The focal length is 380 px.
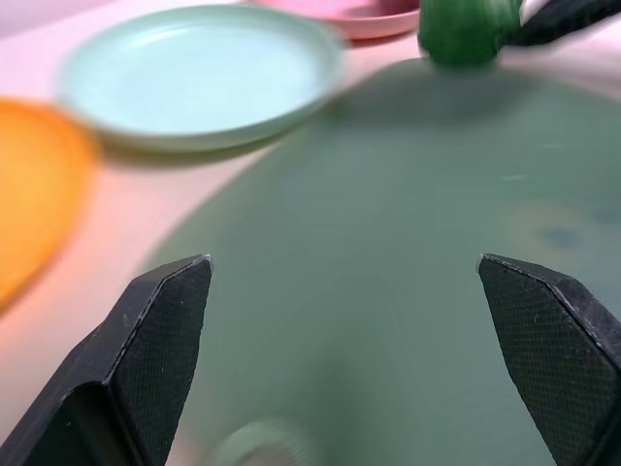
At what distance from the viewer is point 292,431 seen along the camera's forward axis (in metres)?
0.127

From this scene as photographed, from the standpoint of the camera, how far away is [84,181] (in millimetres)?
207

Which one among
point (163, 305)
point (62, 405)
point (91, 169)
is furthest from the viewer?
point (91, 169)

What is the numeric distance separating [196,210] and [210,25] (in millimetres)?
225

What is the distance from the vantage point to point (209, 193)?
212 mm

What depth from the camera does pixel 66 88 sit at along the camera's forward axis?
0.256m

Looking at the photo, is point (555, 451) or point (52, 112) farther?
point (52, 112)

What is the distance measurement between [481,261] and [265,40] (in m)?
0.302

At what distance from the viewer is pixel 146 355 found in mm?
65

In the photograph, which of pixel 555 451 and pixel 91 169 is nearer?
pixel 555 451

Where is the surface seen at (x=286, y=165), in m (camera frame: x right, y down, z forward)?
(-0.014, -0.040, 0.223)

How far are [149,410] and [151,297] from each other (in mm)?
19

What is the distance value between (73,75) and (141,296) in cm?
27.4

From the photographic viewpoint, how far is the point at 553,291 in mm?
72

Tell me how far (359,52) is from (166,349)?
0.314 meters

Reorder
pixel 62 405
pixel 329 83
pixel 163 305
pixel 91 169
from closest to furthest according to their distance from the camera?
1. pixel 62 405
2. pixel 163 305
3. pixel 91 169
4. pixel 329 83

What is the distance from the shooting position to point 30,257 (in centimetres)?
17.7

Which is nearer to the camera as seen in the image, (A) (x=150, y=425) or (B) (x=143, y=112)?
(A) (x=150, y=425)

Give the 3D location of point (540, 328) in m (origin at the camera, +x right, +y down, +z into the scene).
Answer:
(0.045, 0.018, 0.074)

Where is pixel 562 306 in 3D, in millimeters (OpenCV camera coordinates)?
(46, 13, 69)

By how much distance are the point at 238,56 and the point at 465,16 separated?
7.22 inches

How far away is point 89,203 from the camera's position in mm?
204

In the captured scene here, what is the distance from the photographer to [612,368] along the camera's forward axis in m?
0.058
